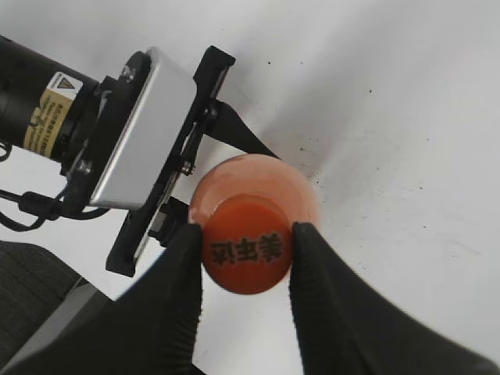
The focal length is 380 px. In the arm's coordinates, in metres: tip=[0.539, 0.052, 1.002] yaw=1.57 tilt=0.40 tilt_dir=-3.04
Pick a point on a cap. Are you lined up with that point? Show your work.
Cap: at (248, 253)
Spot straight below the gripper: (247, 253)
Offset right in the picture ≈ 0.000 m
Offset up in the picture ≈ 0.001 m
Picture right, in the arm's axes = (cos(yaw), sin(yaw)) = (cos(1.57), sin(1.57)) = (0.001, 1.000)
Picture up, in the arm's axes = (-sin(yaw), cos(yaw)) = (-1.000, 0.001)
Move = offset right * picture right + offset up * picture up = 0.000 * (0.001, 1.000) + 0.001 * (-1.000, 0.001) = (-0.001, 0.000) m
New position = tip + move = (0.539, 0.052) + (-0.001, 0.000) = (0.538, 0.052) m
Distance to move = sqrt((-0.001)^2 + 0.000^2) = 0.001 m
Lined up (within 0.02 m)? 0.001 < 0.02, so yes
